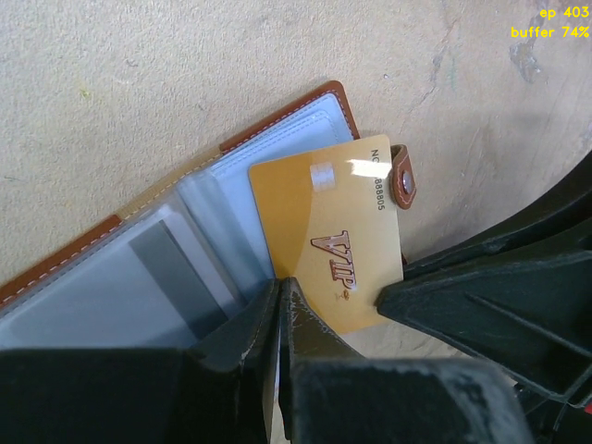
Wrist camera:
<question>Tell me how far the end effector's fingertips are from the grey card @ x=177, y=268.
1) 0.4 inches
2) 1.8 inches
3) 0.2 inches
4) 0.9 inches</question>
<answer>2</answer>
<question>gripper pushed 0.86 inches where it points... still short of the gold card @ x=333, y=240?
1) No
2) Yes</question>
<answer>1</answer>
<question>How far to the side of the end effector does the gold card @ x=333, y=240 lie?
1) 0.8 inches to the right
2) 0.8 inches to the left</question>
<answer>1</answer>
